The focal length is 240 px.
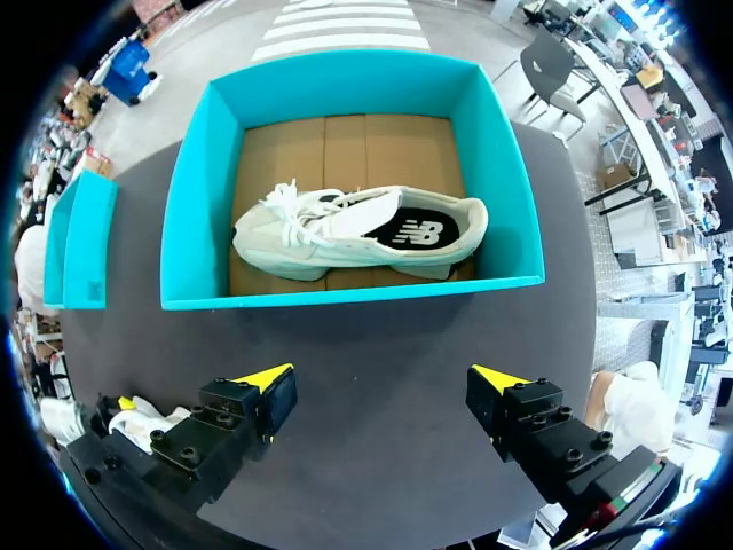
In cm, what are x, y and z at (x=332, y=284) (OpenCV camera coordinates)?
(-6.5, 0.4, 31.1)

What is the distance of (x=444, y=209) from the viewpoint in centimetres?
25.2

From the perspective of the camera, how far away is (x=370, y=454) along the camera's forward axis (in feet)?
0.996

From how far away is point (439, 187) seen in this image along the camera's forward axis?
12.95 inches

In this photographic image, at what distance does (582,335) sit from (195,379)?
2.327ft

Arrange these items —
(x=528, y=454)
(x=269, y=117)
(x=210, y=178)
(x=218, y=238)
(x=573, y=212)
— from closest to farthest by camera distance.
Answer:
(x=528, y=454), (x=210, y=178), (x=218, y=238), (x=269, y=117), (x=573, y=212)

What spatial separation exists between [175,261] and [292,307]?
0.166m

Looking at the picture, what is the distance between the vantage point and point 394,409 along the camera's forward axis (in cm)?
31.1

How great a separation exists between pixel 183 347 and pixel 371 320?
0.318 m

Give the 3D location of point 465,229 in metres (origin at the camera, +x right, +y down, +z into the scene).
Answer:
(0.089, -0.056, 0.244)

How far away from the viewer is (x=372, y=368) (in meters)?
0.312

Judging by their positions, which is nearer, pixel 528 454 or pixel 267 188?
pixel 528 454

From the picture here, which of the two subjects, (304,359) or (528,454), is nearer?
(528,454)

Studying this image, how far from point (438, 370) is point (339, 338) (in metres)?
0.145

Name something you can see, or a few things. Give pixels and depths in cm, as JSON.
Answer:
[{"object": "teal cardboard shoebox", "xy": [344, 296], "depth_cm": 17.6}]

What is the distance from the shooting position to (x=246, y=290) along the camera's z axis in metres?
0.296

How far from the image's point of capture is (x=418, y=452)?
12.20 inches

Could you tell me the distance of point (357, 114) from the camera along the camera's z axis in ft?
1.055
